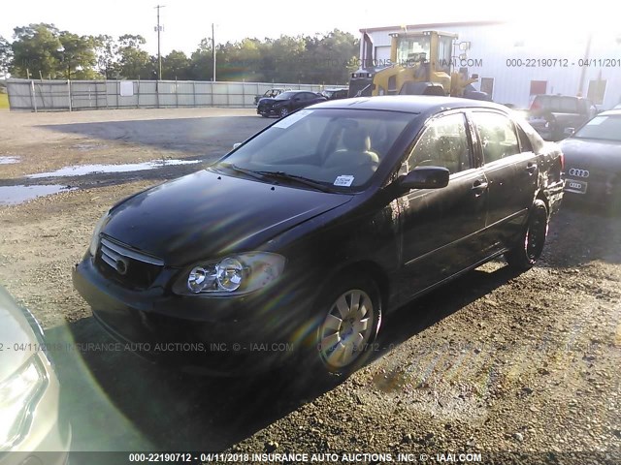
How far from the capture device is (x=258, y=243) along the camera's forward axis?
2.89 metres

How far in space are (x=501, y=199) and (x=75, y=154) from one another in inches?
452

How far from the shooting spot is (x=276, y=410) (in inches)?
120

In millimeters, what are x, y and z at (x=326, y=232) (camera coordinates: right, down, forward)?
(93, 3, 3080)

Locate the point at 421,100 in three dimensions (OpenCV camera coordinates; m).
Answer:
(0.93, -1.11, 4.48)

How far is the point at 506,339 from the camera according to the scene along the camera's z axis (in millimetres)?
3908

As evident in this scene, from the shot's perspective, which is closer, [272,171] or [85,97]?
[272,171]

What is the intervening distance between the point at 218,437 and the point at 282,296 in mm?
821

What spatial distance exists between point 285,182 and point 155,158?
9.60 metres

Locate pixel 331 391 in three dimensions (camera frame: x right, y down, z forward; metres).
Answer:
(0.13, 0.97, 3.24)

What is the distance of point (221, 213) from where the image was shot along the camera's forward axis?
10.6ft

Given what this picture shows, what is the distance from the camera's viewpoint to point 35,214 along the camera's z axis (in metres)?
7.03

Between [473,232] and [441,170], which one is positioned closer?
[441,170]

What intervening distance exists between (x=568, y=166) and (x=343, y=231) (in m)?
6.06

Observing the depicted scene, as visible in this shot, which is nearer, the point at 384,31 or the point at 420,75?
the point at 420,75

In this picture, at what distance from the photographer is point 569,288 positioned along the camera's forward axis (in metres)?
4.92

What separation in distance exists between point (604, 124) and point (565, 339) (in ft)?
20.8

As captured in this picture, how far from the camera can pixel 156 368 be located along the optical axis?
11.2 feet

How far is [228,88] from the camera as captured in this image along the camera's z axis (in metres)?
44.8

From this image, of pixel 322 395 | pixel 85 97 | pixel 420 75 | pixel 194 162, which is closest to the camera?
pixel 322 395

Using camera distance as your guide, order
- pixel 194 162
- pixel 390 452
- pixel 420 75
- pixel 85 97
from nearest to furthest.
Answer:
pixel 390 452, pixel 194 162, pixel 420 75, pixel 85 97

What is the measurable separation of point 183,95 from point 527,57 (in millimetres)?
25711

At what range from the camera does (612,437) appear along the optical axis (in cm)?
283
